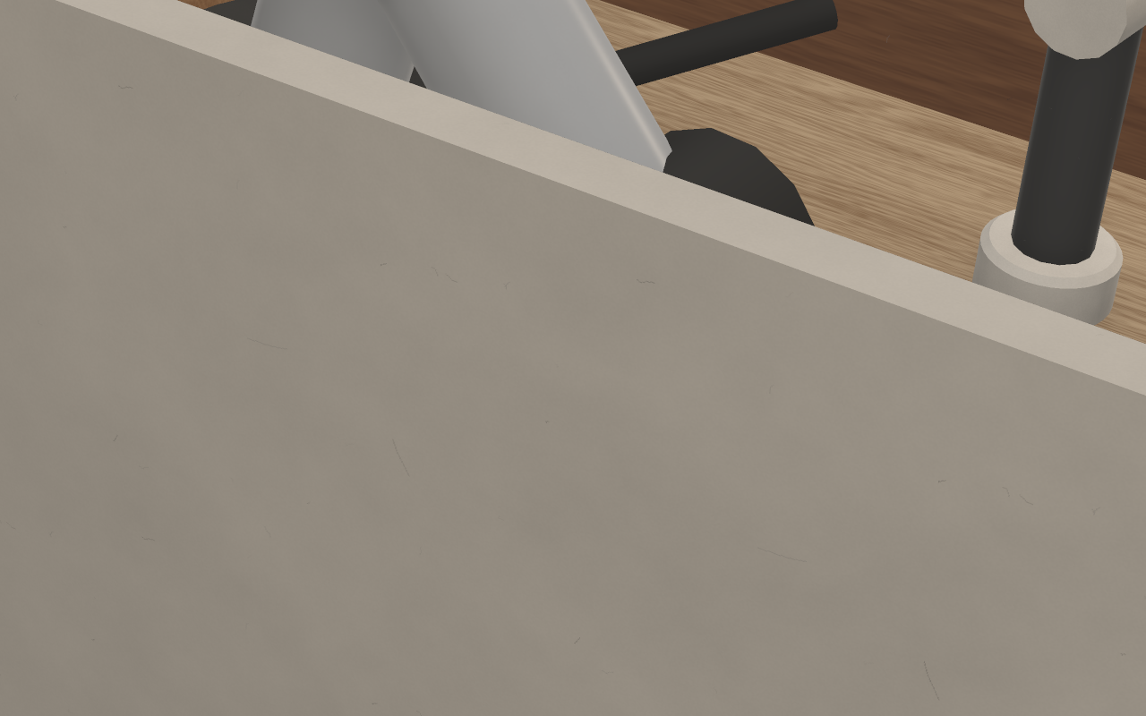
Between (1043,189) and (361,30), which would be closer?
(361,30)

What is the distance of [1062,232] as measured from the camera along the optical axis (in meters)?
1.282

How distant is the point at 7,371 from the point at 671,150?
0.731ft

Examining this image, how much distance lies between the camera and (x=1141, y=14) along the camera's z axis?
119.8cm

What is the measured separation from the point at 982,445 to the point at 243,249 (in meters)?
0.225

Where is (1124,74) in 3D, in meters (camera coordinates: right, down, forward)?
(0.267, -0.137, 1.234)

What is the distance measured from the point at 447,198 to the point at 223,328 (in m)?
0.105

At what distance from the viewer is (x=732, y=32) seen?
1.412 metres

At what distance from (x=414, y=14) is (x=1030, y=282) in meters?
0.565

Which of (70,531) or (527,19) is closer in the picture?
(527,19)

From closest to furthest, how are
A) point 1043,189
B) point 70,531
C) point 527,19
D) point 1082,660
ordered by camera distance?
point 1082,660 → point 527,19 → point 70,531 → point 1043,189

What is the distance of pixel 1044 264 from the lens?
129.3 centimetres

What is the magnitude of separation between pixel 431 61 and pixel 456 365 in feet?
0.436

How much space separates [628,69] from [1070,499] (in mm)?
807

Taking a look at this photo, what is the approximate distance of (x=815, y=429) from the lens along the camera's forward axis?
25.74 inches

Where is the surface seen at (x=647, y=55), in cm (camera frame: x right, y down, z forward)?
(4.1, -16.7, 140.4)

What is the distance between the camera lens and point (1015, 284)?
1.291 meters

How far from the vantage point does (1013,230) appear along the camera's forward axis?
51.53 inches

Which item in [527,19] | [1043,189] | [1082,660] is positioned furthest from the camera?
[1043,189]

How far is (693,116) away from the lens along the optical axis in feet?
4.781

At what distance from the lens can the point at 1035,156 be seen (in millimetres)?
1271

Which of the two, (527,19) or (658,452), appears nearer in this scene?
(658,452)

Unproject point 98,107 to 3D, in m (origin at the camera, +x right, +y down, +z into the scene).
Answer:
(-0.136, -0.072, 0.730)
